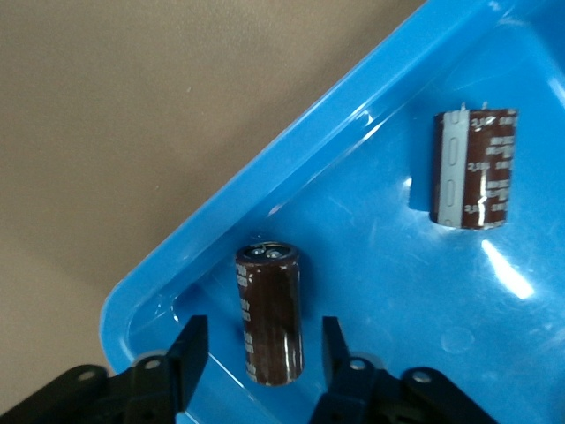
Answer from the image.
the capacitor at 267,269 observed depth - 0.145 meters
the capacitor at 267,269 size along longest axis - 0.066 meters
width across the capacitor at 267,269 - 0.026 meters
